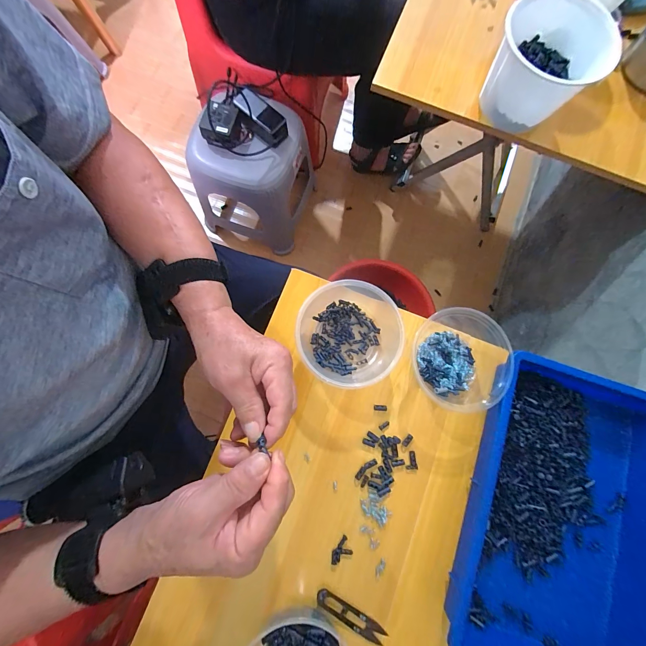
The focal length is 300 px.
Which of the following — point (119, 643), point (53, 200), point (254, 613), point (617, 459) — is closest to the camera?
point (53, 200)

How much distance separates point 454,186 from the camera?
1.075 m

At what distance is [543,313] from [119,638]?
1.305 meters

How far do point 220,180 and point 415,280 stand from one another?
579mm

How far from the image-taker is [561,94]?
0.450 m

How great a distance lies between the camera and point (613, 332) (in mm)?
570

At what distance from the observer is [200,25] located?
770 millimetres

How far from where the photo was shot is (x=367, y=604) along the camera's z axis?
15.39 inches

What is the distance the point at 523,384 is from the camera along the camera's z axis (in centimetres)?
43.0

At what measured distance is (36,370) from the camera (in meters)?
0.221

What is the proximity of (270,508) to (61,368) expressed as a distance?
195 millimetres

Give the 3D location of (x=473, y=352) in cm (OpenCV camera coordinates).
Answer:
(23.0, 4.4, 46.1)

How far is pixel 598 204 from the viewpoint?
0.787 m

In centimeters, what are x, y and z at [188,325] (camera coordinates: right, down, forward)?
(-12.2, 0.2, 27.3)

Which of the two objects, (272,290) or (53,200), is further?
(272,290)

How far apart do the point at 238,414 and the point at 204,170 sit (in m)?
0.705

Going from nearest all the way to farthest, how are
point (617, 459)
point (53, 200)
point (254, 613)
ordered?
1. point (53, 200)
2. point (254, 613)
3. point (617, 459)

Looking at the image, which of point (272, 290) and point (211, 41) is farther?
point (211, 41)

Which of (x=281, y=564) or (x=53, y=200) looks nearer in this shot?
(x=53, y=200)

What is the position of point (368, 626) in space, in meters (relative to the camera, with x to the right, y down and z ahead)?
(0.058, 0.387, 0.386)

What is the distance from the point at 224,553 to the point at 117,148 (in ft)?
1.134

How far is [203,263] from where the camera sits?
0.930 feet

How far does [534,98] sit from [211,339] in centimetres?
58.5
